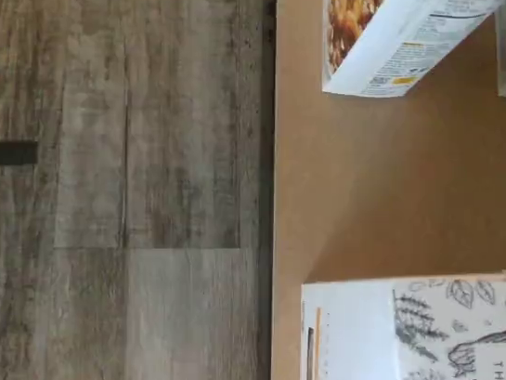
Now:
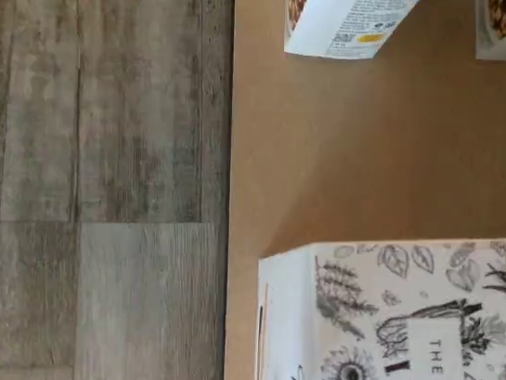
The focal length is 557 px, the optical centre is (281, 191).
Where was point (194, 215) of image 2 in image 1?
[233, 240]
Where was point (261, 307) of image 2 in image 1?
[310, 328]
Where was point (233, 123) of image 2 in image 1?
[276, 157]
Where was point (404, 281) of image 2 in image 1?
[470, 312]
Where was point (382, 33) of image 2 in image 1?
[415, 76]
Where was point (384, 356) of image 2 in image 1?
[455, 376]
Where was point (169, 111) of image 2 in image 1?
[209, 144]
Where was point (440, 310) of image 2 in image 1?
[501, 336]
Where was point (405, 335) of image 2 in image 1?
[472, 358]
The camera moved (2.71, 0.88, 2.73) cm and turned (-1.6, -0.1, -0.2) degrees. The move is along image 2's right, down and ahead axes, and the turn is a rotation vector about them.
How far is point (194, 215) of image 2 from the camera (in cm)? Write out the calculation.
Same point in image 1: (233, 240)
Lens distortion: small
With the camera's turn undone = (233, 240) rotated by (1.6, 0.1, 0.2) degrees = (234, 224)
Disparity in x = 234 − 194 = 40 px
Pixels from centre = 234 − 281 = -47 px
Depth = (focal length × move right − pixels from centre × move ahead) / disparity = (557 × 2.71 − (-47) × 2.73) / 40 = (1509.47 − (-128.31)) / 40 = 1637.78 / 40 = 40.9 cm
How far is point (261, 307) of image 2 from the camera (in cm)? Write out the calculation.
Same point in image 1: (310, 328)
Lens distortion: small
With the camera's turn undone = (310, 328) rotated by (1.6, 0.1, 0.2) degrees = (310, 312)
Disparity in x = 310 − 261 = 49 px
Pixels from centre = 310 − 281 = 29 px
Depth = (focal length × move right − pixels from centre × move ahead) / disparity = (557 × 2.71 − 29 × 2.73) / 49 = (1509.47 − 79.17) / 49 = 1430.3 / 49 = 29.2 cm
